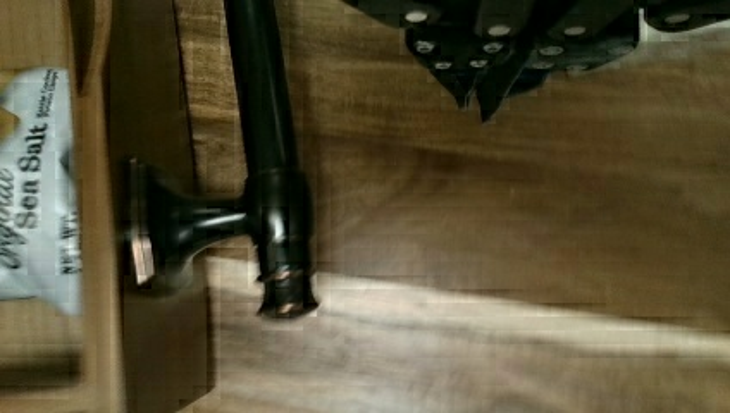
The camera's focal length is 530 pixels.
Which is nearer to the camera, would you say: the long black metal bar handle seen at x=262, y=129 or the point at x=620, y=200?
Answer: the long black metal bar handle seen at x=262, y=129
Which is nearer to the camera, would you say: the point at x=627, y=233 or the point at x=160, y=394?
Answer: the point at x=160, y=394
Which is nearer to the camera, would you say: the point at x=21, y=105 or the point at x=352, y=24?
Answer: the point at x=21, y=105
Which is nearer to the camera, would you say: the point at x=276, y=131 or the point at x=333, y=66?
Answer: the point at x=276, y=131
Judging from the image, how far is the long black metal bar handle seen at x=262, y=129 from the point at x=333, y=66?
Answer: 0.092 metres
